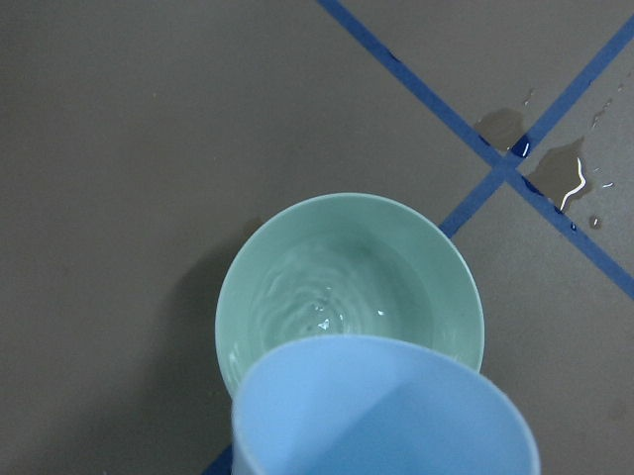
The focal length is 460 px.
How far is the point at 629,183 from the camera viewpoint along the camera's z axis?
27.4cm

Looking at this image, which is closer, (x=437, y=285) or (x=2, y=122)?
(x=437, y=285)

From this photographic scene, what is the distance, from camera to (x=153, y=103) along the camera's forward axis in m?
0.27

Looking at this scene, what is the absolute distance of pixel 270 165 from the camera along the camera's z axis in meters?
0.26

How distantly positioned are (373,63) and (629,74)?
16.4 centimetres

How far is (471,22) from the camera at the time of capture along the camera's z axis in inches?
11.36

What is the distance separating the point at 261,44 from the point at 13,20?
147 mm

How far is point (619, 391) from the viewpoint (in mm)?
249

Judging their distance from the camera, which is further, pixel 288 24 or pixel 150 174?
pixel 288 24

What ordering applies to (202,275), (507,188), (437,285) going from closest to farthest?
(437,285) → (202,275) → (507,188)

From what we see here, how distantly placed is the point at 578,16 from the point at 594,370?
0.727 ft

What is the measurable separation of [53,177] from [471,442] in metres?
0.24

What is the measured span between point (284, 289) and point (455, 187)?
0.12 meters

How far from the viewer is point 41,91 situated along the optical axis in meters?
0.26

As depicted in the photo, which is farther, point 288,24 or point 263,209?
point 288,24

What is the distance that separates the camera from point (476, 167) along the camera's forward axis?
27.0 cm

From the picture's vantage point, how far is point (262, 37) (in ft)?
0.91

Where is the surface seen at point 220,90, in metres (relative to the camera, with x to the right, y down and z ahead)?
(-0.057, -0.086, 0.269)

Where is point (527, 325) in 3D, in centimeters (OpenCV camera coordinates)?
(11.7, 5.0, 25.3)

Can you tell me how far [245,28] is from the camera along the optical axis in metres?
0.28

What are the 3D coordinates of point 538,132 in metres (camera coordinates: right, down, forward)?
(0.134, -0.063, 0.277)

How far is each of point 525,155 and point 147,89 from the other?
0.23m

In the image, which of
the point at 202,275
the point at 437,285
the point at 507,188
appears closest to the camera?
the point at 437,285
